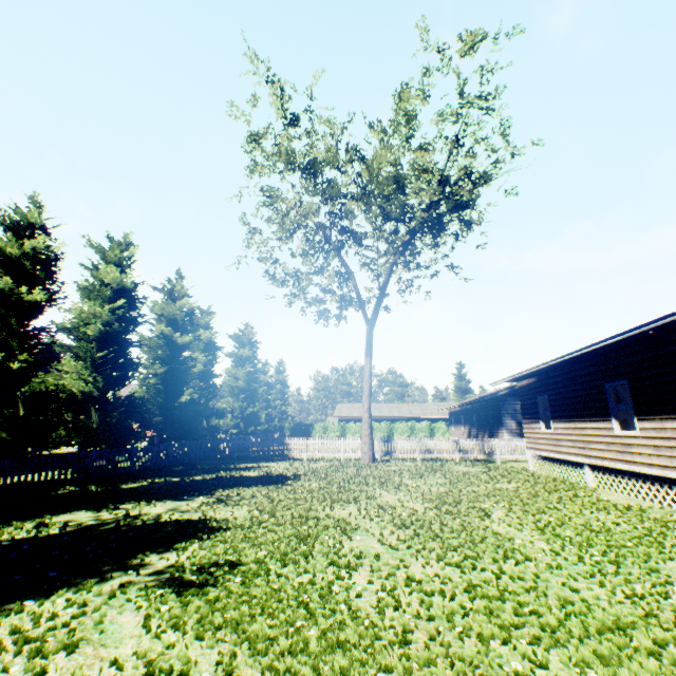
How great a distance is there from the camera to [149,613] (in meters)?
3.89

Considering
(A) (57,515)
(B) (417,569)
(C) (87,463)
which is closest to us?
(B) (417,569)

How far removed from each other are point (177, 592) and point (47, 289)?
45.3ft

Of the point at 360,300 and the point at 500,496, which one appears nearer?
the point at 500,496

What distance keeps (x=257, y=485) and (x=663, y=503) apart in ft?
39.6

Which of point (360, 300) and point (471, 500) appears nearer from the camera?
point (471, 500)

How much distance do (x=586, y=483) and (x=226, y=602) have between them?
13272 mm

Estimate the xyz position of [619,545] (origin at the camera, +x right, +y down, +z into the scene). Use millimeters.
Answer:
(5094, 3756, 6117)

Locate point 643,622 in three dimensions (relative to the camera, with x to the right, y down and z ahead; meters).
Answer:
(3.39, 3.16, 3.75)

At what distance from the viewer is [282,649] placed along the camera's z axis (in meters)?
3.29

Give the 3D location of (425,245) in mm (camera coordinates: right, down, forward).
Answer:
(6776, -7186, 26281)

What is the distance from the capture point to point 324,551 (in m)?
5.77

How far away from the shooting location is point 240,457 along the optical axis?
926 inches

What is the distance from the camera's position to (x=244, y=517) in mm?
8031

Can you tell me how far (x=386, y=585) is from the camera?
4.62 metres

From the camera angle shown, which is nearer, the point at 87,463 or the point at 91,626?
the point at 91,626

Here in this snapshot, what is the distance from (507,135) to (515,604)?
861 inches

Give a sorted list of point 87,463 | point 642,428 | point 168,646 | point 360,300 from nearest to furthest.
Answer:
1. point 168,646
2. point 642,428
3. point 87,463
4. point 360,300

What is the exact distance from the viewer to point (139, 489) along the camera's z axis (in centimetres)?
1161

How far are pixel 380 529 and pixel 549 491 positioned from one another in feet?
23.3

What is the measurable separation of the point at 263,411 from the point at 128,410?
27.0m

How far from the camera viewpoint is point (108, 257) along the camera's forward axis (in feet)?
58.4

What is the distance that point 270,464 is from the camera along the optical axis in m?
19.8
